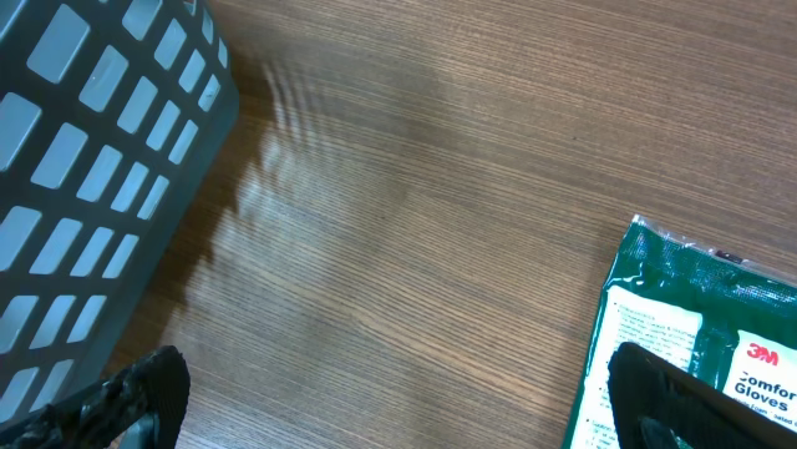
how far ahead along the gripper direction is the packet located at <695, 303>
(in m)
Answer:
0.120
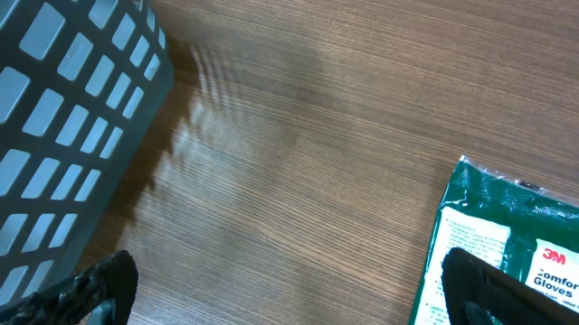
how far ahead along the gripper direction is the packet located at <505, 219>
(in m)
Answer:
0.120
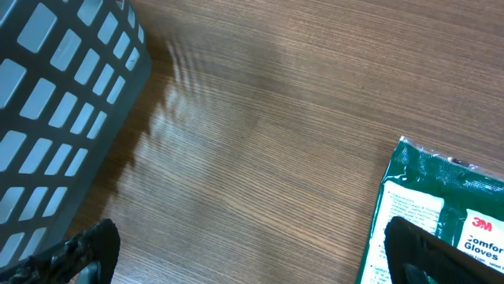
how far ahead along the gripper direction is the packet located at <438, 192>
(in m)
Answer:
0.120
